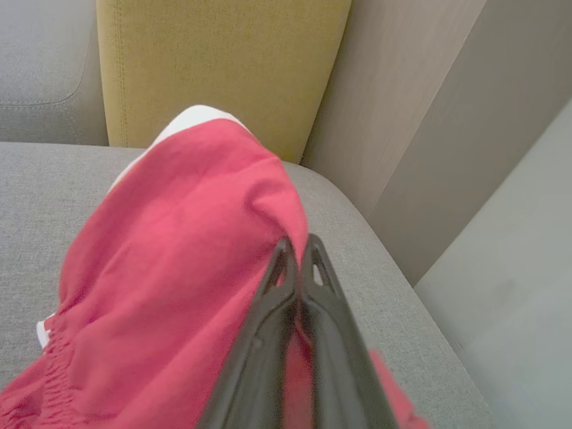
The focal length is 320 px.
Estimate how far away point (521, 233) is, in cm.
47.2
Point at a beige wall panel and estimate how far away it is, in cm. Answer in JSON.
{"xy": [432, 89], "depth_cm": 34.1}
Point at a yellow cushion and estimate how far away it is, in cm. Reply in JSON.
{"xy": [223, 43], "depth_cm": 38.4}
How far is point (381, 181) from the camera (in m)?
0.419
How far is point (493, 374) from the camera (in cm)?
51.0
